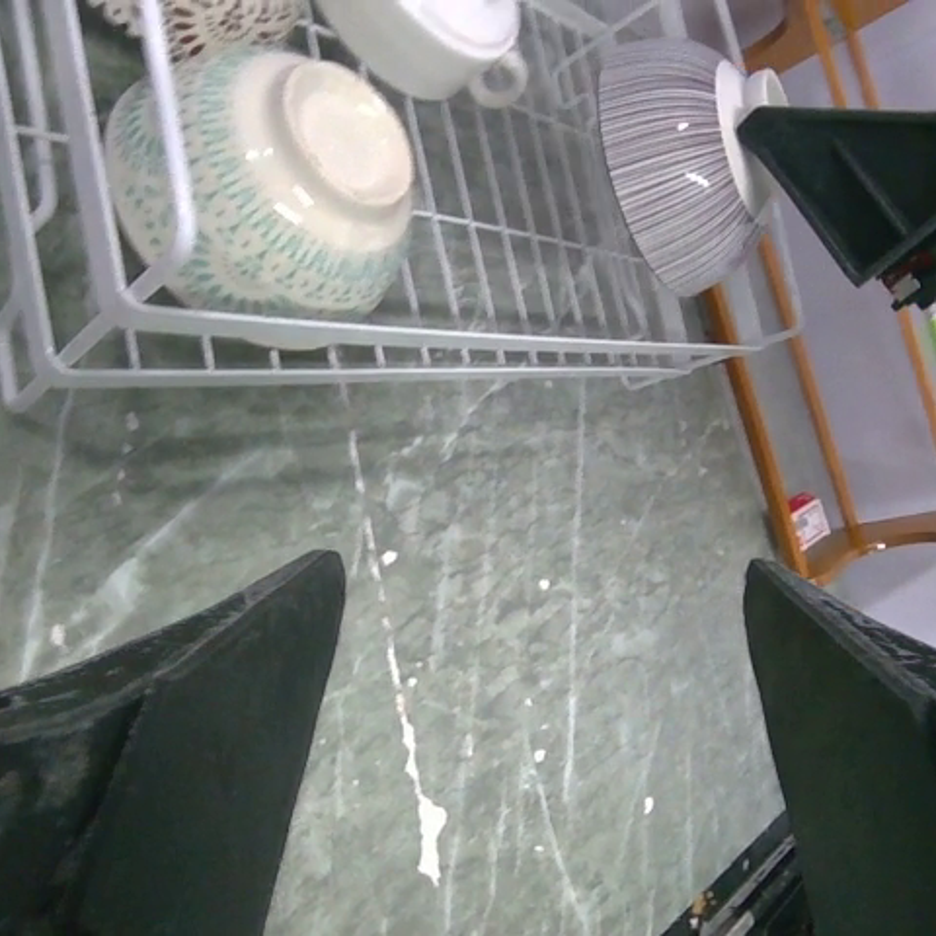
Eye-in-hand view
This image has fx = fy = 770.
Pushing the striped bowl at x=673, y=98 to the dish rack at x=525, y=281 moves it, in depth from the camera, farther
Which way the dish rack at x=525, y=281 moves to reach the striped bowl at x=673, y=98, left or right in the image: right.
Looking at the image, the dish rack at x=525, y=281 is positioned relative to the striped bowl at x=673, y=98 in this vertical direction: down.
